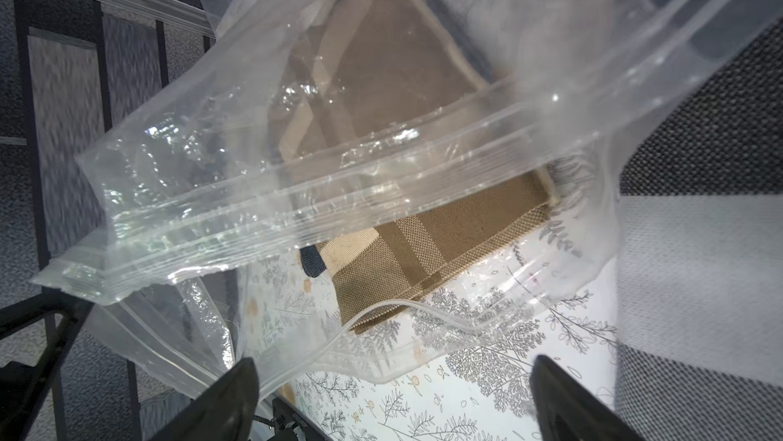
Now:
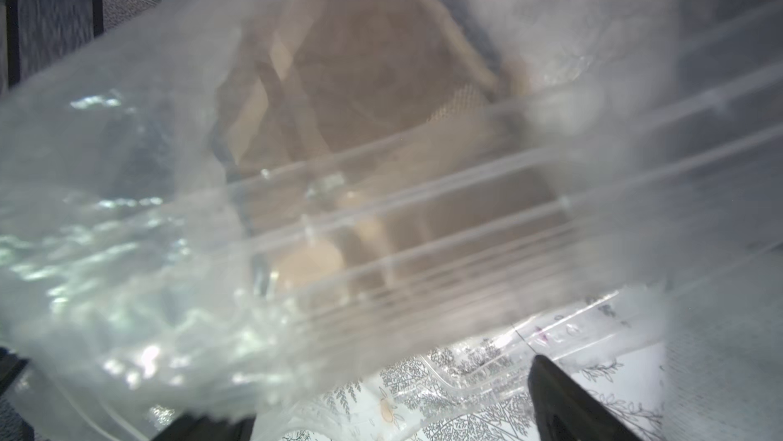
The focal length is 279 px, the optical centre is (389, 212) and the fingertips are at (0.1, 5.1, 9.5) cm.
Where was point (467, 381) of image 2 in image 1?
[479, 320]
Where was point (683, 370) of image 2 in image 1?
[626, 287]
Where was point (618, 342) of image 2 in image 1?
[587, 275]
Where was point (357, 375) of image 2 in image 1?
[394, 330]
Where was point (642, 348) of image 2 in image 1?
[601, 270]
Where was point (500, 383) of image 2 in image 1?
[504, 319]
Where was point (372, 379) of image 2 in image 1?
[405, 331]
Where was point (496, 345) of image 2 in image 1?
[500, 291]
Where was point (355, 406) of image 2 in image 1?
[393, 354]
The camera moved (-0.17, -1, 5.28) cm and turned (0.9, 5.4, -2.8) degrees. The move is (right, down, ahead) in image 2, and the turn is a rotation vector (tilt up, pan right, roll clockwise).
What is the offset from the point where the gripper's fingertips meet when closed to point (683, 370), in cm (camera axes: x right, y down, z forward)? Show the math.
Match in image 1: (626, 287)
Lens distortion: small
Corrected for the turn = (626, 287) rotated by (-0.9, -5.4, 2.8) degrees = (581, 296)
Shift in x = 581 - 683 = -102 px
Pixels from centre = 581 - 389 = 192 px
Depth = (focal length * move right - pixels from centre * move ahead) / shift = (279 * (-0.17) - 192 * 5.28) / (-102) = (-47.43 - 1013.76) / (-102) = -1061.19 / (-102) = 10.4 cm
Right of the camera: about 11.0 cm
Down from the camera: about 5.5 cm
Offset = (right, down, depth) - fingertips = (11.0, 5.5, 10.4) - (0.1, 5.1, 9.5) = (10.9, 0.4, 0.9) cm
Between the fingers? no
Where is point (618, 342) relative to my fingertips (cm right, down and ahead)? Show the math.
Match in image 1: (587, 275)
Lens distortion: small
Corrected for the turn = (587, 275) rotated by (-0.9, -5.4, 2.8) degrees = (547, 284)
Shift in x = 547 - 618 = -71 px
Pixels from centre = 547 - 389 = 158 px
Depth = (focal length * move right - pixels from centre * move ahead) / shift = (279 * (-0.17) - 158 * 5.28) / (-71) = (-47.43 - 834.24) / (-71) = -881.67 / (-71) = 12.4 cm
Right of the camera: about 10.2 cm
Down from the camera: about 5.4 cm
Offset = (right, down, depth) - fingertips = (10.2, 5.4, 12.4) - (0.1, 5.1, 9.5) = (10.1, 0.3, 2.9) cm
Between the fingers? no
